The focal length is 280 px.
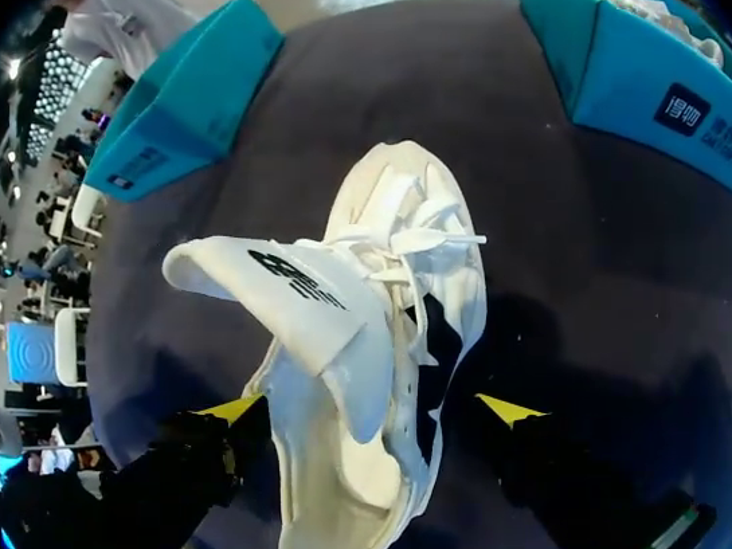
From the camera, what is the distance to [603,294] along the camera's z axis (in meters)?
0.156

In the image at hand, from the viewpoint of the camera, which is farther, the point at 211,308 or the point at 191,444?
the point at 211,308

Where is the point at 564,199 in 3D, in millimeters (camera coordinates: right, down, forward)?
(157, -64, 180)

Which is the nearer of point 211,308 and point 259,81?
point 211,308

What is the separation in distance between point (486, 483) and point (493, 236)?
19.0 cm

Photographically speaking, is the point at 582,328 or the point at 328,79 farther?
the point at 328,79

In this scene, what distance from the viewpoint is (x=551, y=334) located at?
166 millimetres

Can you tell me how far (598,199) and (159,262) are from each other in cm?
53.3

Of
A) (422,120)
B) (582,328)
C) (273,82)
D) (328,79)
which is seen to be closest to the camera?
(582,328)

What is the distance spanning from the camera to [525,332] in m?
0.174

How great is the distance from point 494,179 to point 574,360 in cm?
15.3

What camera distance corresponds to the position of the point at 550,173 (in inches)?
7.38

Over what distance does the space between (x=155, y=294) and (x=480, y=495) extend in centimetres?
46.3

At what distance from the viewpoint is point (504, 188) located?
0.653 ft

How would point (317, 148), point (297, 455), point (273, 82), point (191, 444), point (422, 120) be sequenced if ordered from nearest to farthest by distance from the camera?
point (191, 444), point (297, 455), point (422, 120), point (317, 148), point (273, 82)

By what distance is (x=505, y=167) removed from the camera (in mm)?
202

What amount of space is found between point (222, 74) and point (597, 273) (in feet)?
1.562

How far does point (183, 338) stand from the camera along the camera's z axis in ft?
0.955

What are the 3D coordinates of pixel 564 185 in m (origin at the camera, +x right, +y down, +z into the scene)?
(0.161, -0.076, 0.181)

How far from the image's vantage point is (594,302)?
0.158 m

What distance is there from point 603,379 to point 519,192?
16.0 centimetres

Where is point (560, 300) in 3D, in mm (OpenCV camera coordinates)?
(140, 16, 169)

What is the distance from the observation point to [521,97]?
208mm
